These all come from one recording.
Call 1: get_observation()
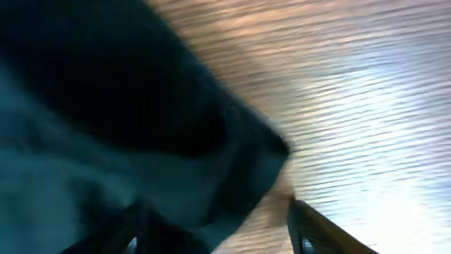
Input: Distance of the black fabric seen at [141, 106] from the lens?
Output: 9.1 centimetres
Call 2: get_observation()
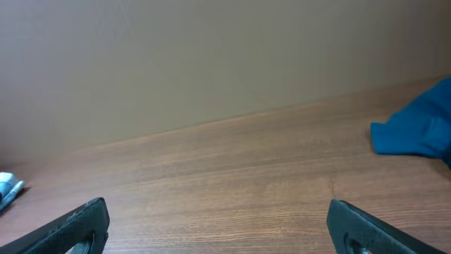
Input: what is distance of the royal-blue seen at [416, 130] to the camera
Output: 37.2 centimetres
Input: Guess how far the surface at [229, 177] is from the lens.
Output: 41.5 centimetres
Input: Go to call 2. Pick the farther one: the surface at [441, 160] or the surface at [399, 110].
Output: the surface at [399, 110]
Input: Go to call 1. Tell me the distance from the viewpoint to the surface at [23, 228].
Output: 10.3 centimetres
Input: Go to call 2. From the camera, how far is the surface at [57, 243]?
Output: 6.5 centimetres
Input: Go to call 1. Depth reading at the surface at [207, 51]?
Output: 8.6 centimetres
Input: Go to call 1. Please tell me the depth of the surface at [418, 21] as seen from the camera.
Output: 8.3 centimetres
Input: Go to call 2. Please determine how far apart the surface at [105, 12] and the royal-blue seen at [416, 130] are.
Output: 67.4 centimetres
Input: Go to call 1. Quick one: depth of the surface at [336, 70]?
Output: 8.6 centimetres
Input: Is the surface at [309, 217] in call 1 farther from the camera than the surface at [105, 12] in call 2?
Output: no
